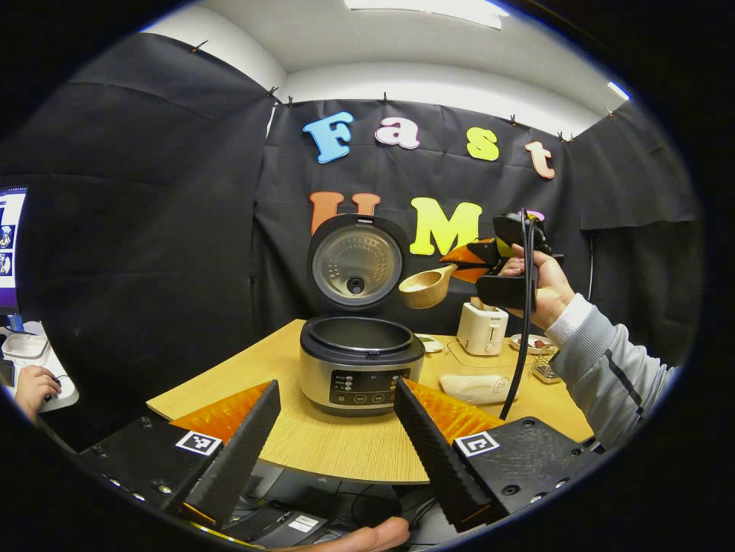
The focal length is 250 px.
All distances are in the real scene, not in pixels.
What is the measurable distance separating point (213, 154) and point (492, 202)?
4.081 ft

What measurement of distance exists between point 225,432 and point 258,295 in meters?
1.066

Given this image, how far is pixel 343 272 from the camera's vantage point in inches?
20.84

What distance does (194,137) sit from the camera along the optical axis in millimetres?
603

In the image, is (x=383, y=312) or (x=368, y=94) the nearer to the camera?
(x=383, y=312)

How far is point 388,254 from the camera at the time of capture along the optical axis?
52.1cm

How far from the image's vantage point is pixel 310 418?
0.336 m

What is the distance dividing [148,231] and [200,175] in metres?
0.319

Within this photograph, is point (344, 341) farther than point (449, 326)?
No

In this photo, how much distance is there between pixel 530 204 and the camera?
3.165 ft

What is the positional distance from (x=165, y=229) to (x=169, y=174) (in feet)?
0.744

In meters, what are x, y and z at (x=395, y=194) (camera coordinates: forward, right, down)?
(1.030, 0.129, -0.411)

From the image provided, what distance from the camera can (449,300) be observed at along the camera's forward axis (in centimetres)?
102.2

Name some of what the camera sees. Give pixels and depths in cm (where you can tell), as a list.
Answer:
- toaster (482, 328): 68.0 cm
- wooden spoon (426, 287)
- worktop (325, 445): 27.0 cm
- rice cooker (356, 366): 32.6 cm
- rice tray (482, 383): 47.4 cm

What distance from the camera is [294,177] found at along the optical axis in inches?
40.56

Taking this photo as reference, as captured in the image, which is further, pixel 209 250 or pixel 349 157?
pixel 349 157

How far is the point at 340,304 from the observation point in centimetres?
52.8

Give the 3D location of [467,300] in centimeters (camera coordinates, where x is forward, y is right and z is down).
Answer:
(102.1, 44.7, 12.0)
